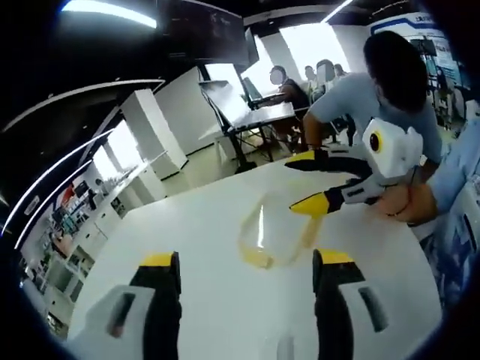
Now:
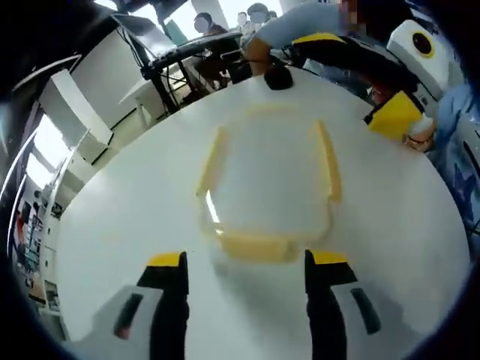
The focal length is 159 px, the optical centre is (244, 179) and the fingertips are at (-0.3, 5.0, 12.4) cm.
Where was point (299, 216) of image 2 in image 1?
[282, 247]
